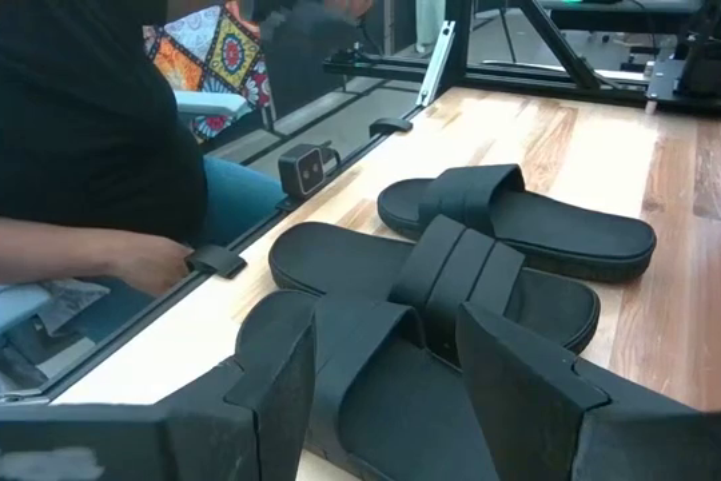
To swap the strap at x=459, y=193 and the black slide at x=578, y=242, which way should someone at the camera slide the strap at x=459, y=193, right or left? right
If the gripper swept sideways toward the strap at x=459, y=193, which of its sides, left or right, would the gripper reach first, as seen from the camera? left
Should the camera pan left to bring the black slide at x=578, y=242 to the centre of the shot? no
